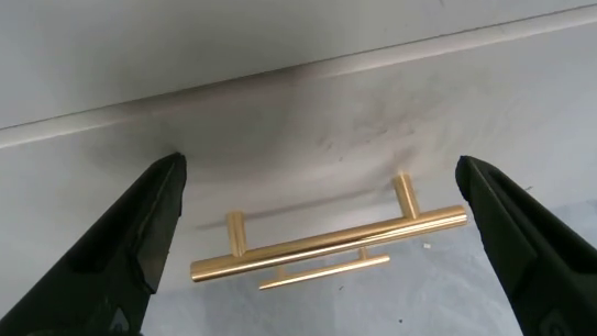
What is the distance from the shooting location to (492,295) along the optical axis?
60.9 cm

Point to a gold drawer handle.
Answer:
(325, 241)

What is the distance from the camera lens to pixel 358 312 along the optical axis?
2.016ft

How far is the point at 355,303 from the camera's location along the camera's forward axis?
0.619 m

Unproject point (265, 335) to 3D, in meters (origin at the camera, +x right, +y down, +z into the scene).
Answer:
(-0.057, 0.290, 0.612)

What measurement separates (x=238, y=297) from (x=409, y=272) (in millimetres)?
307

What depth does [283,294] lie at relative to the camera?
63.1 centimetres

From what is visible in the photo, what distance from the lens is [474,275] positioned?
0.621 meters

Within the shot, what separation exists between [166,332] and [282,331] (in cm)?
20.6

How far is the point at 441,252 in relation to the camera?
0.636 m

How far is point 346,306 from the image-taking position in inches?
24.32

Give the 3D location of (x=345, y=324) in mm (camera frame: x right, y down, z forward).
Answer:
(80, 269, 610)

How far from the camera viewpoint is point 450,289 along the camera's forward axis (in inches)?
24.27

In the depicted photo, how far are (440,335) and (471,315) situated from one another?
0.063 metres
